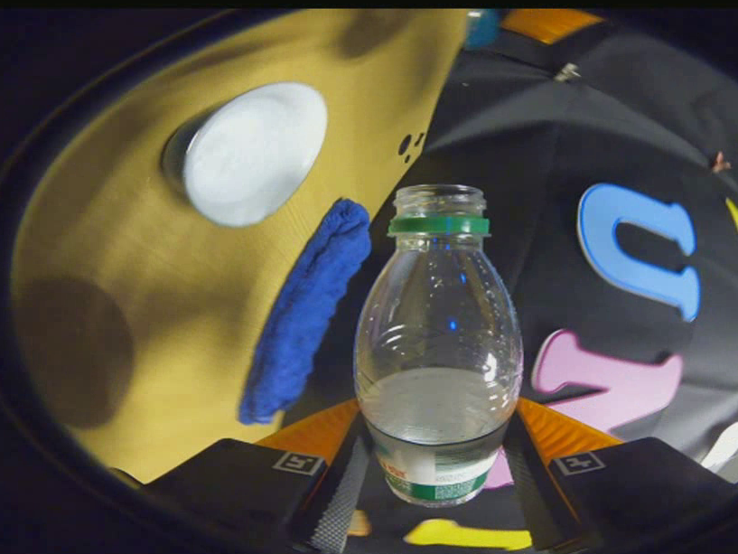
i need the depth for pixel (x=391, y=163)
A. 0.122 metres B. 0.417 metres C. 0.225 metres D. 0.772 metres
B
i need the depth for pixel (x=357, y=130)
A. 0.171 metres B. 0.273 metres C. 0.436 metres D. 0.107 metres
B
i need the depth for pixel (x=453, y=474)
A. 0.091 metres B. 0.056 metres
A
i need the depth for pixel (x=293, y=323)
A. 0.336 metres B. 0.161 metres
A
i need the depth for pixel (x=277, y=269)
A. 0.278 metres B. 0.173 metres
A
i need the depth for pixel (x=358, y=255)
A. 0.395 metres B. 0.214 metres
A
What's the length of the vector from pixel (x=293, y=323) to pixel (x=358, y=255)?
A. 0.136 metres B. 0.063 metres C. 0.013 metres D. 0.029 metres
A
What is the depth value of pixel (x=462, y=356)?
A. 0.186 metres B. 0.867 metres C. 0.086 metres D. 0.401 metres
C
